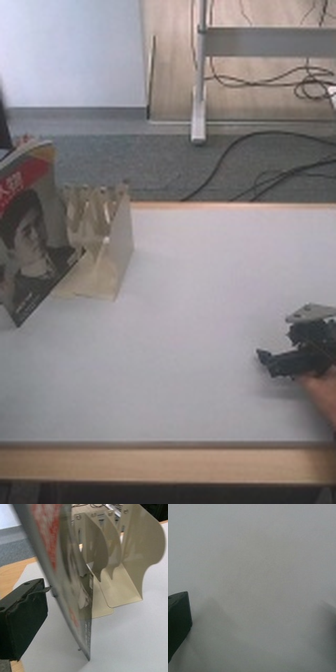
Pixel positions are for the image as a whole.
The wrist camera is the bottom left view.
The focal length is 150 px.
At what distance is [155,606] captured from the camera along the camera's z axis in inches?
13.15

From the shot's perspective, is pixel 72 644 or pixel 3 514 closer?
pixel 72 644

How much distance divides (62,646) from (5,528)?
1732 mm

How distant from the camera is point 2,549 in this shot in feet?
5.19

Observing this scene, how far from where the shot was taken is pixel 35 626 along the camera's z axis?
0.09 meters

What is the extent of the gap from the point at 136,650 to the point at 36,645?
19.2 centimetres

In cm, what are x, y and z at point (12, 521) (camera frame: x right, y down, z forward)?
(-73.5, -69.3, 167.1)

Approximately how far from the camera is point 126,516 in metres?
0.33

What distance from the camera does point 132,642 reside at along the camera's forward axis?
28.9 cm

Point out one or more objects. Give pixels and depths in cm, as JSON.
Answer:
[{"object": "rack", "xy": [129, 556], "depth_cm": 37.3}]

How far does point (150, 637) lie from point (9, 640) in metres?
0.29

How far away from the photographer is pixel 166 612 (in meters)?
0.32

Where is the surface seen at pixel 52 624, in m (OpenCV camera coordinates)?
(-0.064, 0.076, 0.330)

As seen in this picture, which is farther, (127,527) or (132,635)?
(127,527)

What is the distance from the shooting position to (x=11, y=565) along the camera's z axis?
0.47m

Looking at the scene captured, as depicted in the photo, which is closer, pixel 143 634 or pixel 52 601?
pixel 143 634

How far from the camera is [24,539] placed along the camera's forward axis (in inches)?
65.99

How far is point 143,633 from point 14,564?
15.88 inches
